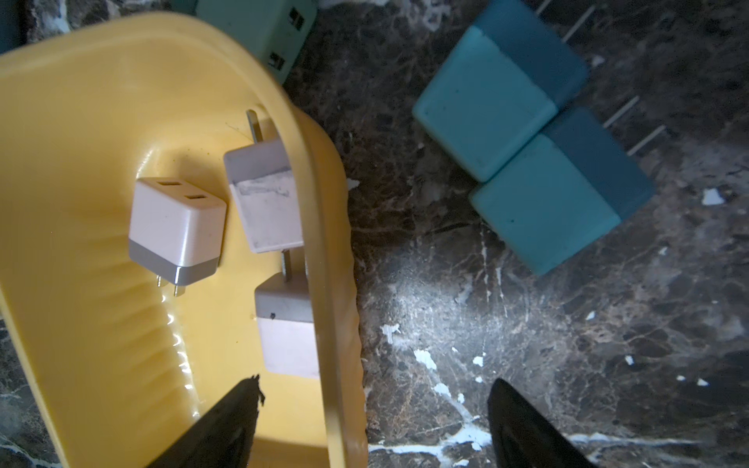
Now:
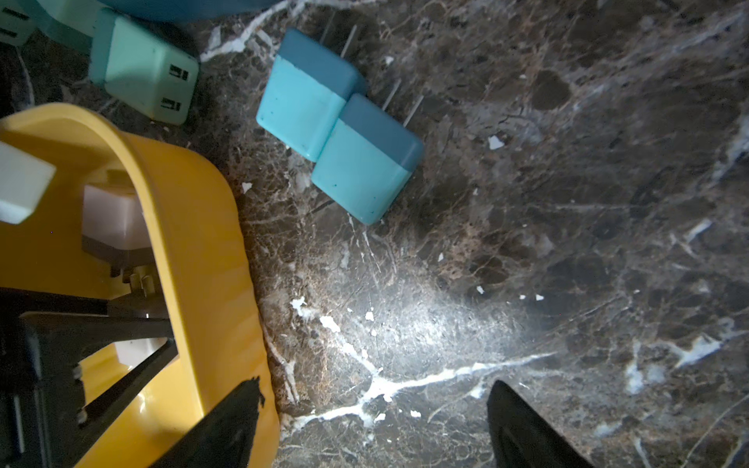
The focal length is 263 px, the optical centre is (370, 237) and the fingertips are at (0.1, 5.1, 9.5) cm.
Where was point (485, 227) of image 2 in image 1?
[661, 293]
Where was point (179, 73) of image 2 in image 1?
[294, 19]
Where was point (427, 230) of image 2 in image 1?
[583, 282]
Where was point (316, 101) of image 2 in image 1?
[519, 106]
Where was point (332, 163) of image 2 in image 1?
[516, 192]
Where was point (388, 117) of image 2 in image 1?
[618, 147]
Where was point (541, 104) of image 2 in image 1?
out of view
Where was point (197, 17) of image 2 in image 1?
out of view
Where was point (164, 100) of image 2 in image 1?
[272, 54]
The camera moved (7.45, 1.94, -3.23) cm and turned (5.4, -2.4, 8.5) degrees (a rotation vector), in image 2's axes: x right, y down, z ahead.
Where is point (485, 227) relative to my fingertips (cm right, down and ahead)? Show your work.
Same point in image 1: (661, 293)
Lens distortion: small
Corrected for the turn = (661, 293) rotated by (-5.4, 2.4, -8.5) degrees = (700, 275)
Parallax in x = 700 - 485 = 215 px
Pixels from centre = 700 - 370 = 330 px
Depth = (focal length * move right - pixels from centre * move ahead) / parallax = (263 * 7.45 - 330 * (-3.23)) / 215 = (1959.35 - (-1065.9)) / 215 = 3025.25 / 215 = 14.1 cm
Right of the camera = (x - centre x) * depth / focal length = (485 - 370) * 14.1 / 263 = 6.2 cm
Down from the camera = (y - centre y) * depth / focal length = (227 - 237) * 14.1 / 263 = -0.5 cm
From the fingertips = (right, down, depth) - fingertips = (6.2, -0.5, 14.1) - (0.1, 5.1, 9.5) = (6.1, -5.6, 4.6) cm
Between the fingers? no
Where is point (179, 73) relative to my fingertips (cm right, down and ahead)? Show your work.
Same point in image 1: (294, 19)
Lens distortion: small
Corrected for the turn = (294, 19) rotated by (-5.4, 2.4, -8.5) degrees = (283, 72)
Parallax in x = 283 - 179 = 104 px
Pixels from centre = 283 - 370 = -87 px
Depth = (focal length * move right - pixels from centre * move ahead) / parallax = (263 * 7.45 - (-87) * (-3.23)) / 104 = (1959.35 - 281.01) / 104 = 1678.34 / 104 = 16.1 cm
Right of the camera ≈ -11.7 cm
Down from the camera ≈ -9.4 cm
From the fingertips = (right, down, depth) - fingertips = (-11.7, -9.4, 16.1) - (0.1, 5.1, 9.5) = (-11.8, -14.5, 6.6) cm
Between the fingers? no
